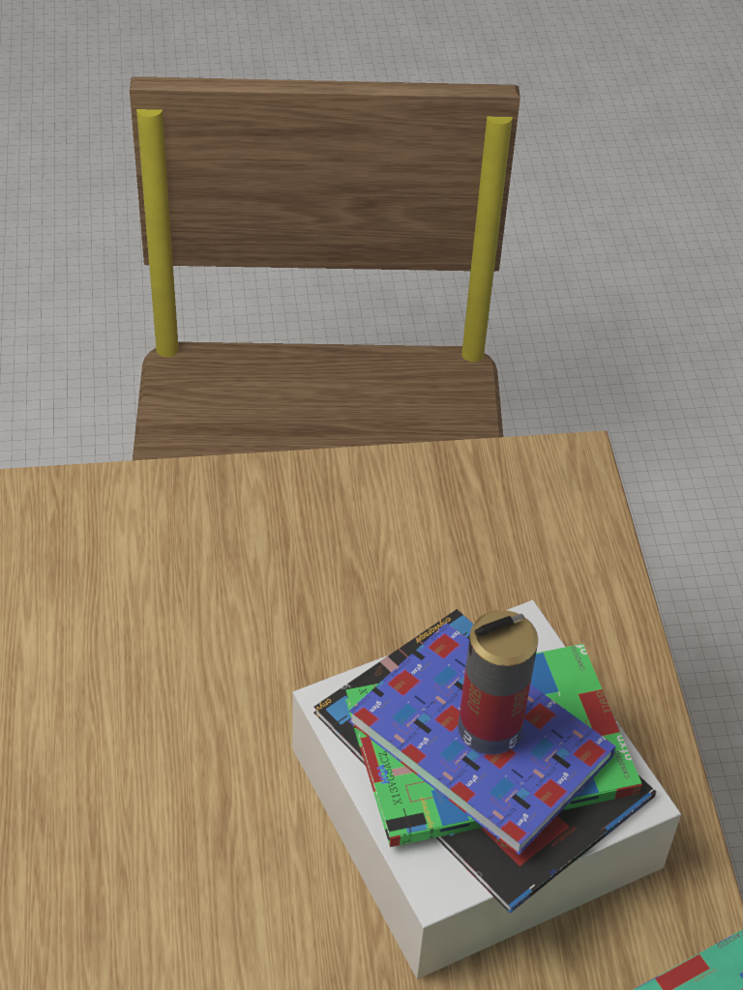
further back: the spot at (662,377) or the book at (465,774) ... The spot at (662,377)
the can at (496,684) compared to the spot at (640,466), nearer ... The can at (496,684)
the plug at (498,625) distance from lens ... 1.31 m
